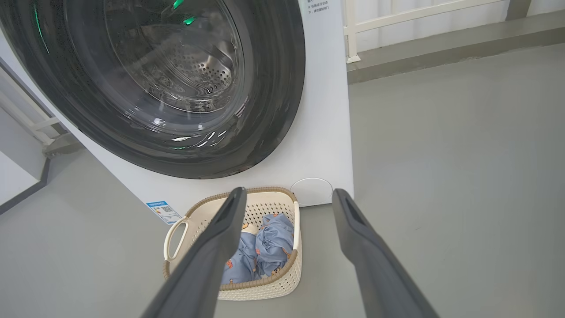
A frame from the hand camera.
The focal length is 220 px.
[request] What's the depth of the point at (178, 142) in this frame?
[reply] about 45.0 centimetres
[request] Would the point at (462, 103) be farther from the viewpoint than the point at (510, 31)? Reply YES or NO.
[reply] NO
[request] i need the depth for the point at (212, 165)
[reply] about 45.5 centimetres
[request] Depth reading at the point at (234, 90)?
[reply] about 40.9 centimetres
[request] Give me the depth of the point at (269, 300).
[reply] about 45.2 centimetres
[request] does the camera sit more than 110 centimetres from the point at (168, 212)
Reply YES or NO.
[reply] NO
